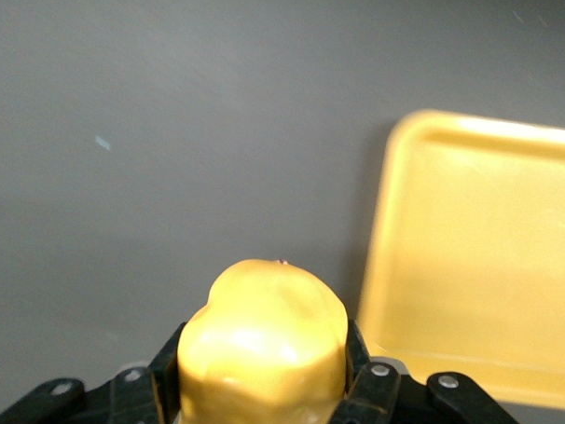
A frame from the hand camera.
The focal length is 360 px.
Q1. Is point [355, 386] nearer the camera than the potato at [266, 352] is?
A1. Yes.

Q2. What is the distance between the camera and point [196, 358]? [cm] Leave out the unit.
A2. 13.1

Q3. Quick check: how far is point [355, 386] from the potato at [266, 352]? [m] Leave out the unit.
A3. 0.037

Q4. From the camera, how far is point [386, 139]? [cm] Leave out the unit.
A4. 34.2

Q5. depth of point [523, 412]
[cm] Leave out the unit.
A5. 37.7

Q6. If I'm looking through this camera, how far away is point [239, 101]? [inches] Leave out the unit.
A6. 13.5

